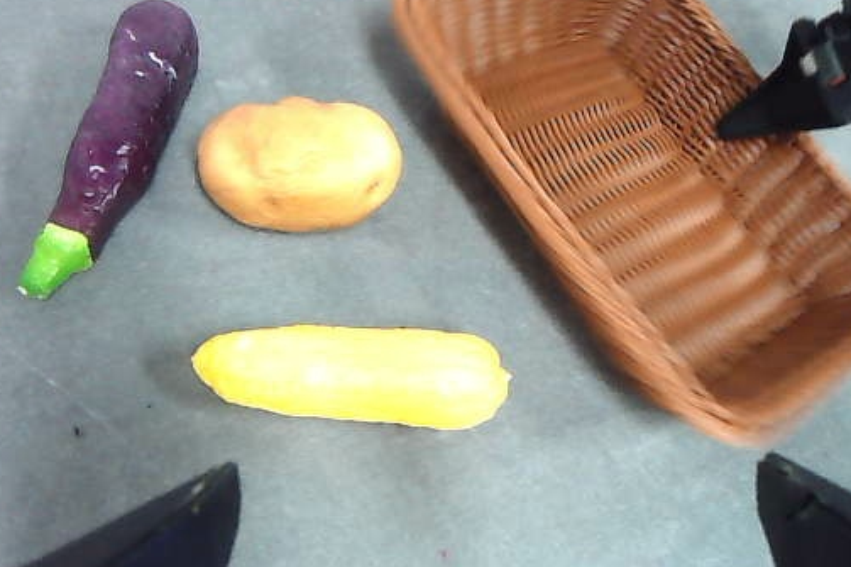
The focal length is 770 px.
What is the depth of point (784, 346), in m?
0.42
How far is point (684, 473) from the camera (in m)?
0.40
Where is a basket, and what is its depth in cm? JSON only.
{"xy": [731, 271], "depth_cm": 45.6}
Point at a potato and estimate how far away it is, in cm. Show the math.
Position in the image: (295, 165)
Edges: (198, 164), (401, 164)
Span in the image = 401 - 198 = 203 px
Actual span ~ 9.2 cm
Distance = focal length * actual span / span in the image = 770 * 9.2 / 203 = 34.9 cm
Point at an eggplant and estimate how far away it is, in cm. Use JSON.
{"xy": [148, 73], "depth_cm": 36.3}
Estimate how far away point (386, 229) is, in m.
0.41
